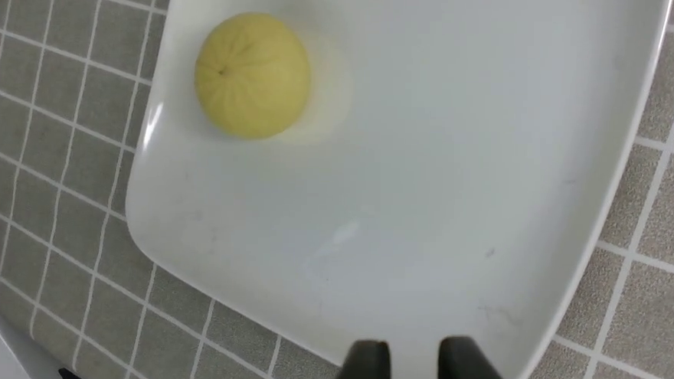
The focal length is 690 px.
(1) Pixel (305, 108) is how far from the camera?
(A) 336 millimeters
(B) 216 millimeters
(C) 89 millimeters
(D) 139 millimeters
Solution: A
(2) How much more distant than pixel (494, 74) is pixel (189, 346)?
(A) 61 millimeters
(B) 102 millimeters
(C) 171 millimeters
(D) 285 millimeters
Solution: B
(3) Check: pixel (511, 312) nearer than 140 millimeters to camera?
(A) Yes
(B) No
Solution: B
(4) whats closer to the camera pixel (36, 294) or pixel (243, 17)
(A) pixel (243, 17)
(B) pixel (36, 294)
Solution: A
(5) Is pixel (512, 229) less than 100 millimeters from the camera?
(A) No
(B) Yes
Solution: A
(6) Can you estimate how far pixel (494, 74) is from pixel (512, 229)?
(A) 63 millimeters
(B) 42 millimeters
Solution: A
